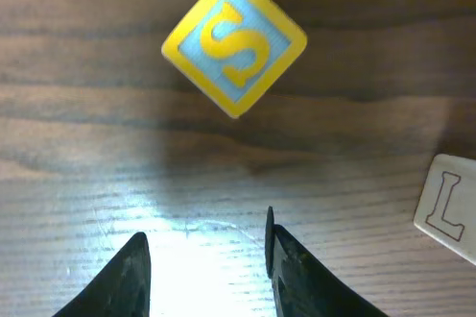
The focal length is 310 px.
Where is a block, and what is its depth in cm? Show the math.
Position in the image: (234, 43)
Edges: (197, 84), (272, 2)
Size in the image = √((272 - 197)² + (84 - 2)²) = 111 px
Physical size ≈ 3.0 cm
Distance from the camera = focal length × physical size / size in the image = 310 × 3.0 / 111 = 8.4 cm
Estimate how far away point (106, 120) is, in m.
0.122
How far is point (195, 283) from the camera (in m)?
0.129
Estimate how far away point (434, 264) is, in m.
0.124
